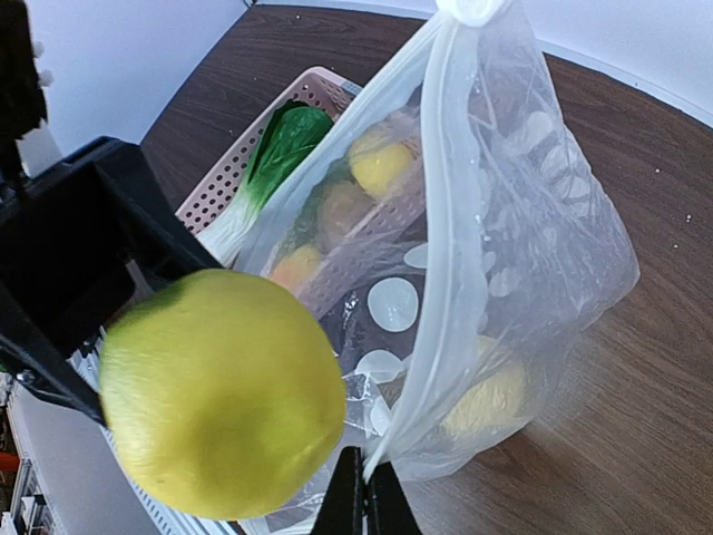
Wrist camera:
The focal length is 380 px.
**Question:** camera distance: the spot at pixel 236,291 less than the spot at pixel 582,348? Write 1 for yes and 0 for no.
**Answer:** 1

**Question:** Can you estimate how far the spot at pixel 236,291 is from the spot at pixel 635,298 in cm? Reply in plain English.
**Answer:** About 33.8 cm.

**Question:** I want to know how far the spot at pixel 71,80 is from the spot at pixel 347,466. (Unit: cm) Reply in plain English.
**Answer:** They're about 85.3 cm apart.

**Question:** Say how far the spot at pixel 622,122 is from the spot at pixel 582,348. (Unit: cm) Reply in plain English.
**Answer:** approx 25.0 cm

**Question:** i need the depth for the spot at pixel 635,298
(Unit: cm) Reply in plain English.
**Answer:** Its depth is about 28.1 cm.

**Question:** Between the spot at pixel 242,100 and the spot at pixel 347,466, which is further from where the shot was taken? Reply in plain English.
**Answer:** The spot at pixel 242,100, by depth.

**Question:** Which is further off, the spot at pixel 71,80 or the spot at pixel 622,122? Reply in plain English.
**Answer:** That would be the spot at pixel 71,80.

